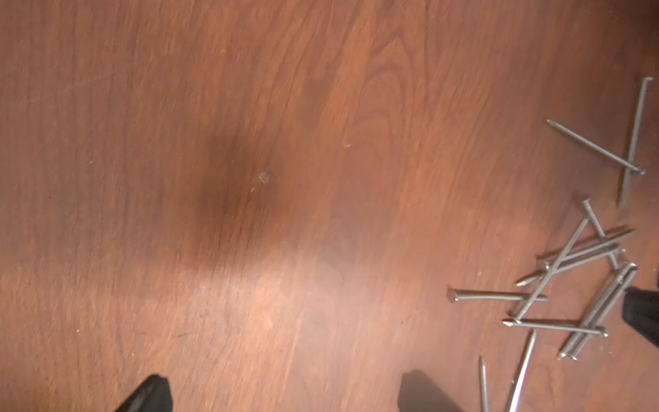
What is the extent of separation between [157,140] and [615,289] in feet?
0.996

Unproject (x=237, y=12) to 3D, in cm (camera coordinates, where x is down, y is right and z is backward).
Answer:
(-8.1, -4.1, -13.2)

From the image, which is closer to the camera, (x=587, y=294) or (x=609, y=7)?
(x=609, y=7)

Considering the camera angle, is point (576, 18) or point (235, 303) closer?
point (235, 303)

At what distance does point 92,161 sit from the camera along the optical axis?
122 millimetres

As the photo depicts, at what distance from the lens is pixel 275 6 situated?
13.7 cm

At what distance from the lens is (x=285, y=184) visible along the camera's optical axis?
0.153 metres

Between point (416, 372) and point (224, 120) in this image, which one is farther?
point (224, 120)

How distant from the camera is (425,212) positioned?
0.183 meters

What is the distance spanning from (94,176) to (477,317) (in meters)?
0.226

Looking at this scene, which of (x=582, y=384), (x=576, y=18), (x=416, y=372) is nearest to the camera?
(x=416, y=372)

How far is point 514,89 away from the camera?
18.7 cm

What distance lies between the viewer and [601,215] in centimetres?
22.5

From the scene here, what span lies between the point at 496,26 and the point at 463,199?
3.47 inches

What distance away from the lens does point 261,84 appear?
0.462ft

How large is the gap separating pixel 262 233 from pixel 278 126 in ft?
0.165

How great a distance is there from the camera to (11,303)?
0.397 ft

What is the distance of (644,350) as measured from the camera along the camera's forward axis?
26.3 cm

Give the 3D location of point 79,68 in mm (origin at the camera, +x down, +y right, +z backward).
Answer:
(-54, -104, -115)

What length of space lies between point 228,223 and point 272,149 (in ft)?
0.131

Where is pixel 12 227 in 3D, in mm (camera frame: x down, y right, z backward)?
(9, -137, -116)

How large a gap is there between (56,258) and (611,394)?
1.222 feet

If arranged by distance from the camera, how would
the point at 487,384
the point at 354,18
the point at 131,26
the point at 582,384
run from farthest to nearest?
the point at 582,384
the point at 487,384
the point at 354,18
the point at 131,26
